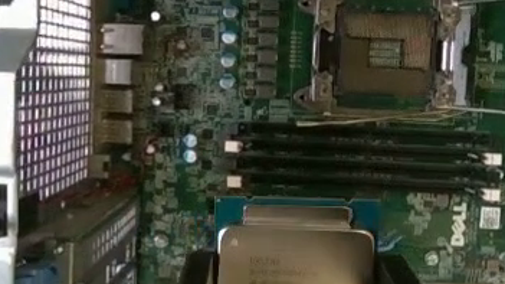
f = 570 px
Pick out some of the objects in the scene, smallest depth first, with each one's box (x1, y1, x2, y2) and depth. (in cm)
- black RAM slot: [237, 121, 492, 144]; 33.8 cm
- black RAM slot: [236, 153, 501, 185]; 33.9 cm
- black RAM slot: [240, 169, 486, 193]; 34.1 cm
- black RAM slot: [240, 137, 481, 163]; 34.1 cm

